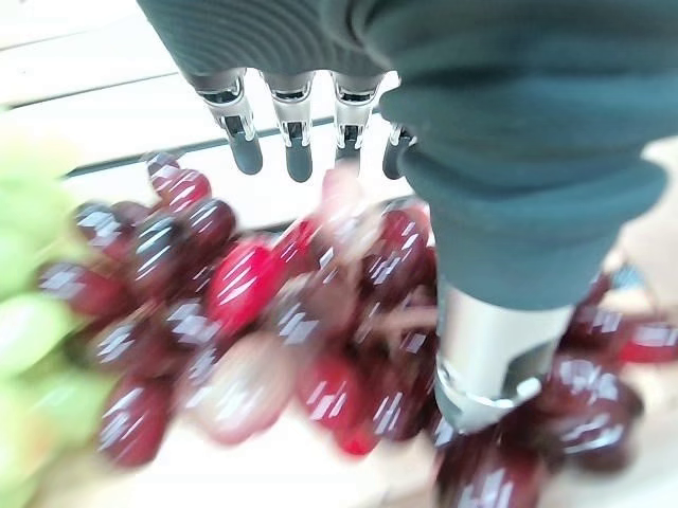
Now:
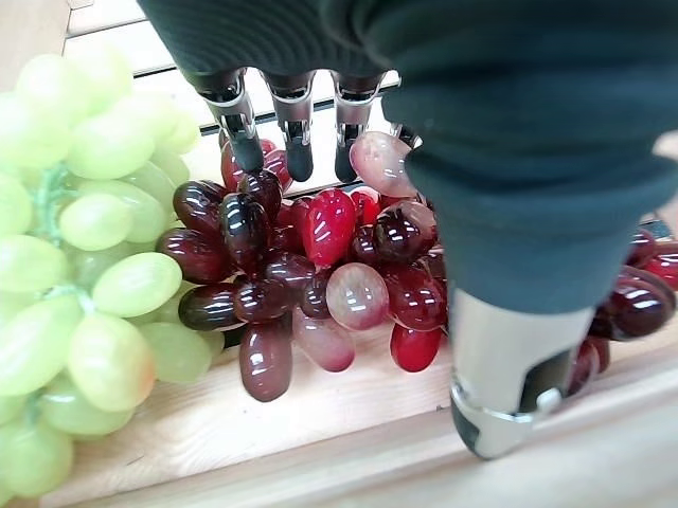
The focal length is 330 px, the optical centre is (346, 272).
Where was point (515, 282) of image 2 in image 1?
on the gripper
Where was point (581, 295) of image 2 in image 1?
on the gripper
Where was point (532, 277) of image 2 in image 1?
on the gripper
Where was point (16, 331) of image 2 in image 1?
out of view
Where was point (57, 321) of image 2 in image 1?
out of view
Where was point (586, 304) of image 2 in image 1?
on the gripper
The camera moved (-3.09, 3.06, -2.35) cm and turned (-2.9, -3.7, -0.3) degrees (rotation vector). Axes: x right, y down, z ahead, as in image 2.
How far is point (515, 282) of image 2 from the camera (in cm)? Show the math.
In image 1: it moves with the camera, so can't triangulate
Depth by eye ≈ 6.3 cm
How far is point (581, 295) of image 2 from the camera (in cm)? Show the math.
In image 1: it moves with the camera, so can't triangulate
Depth by eye ≈ 6.3 cm
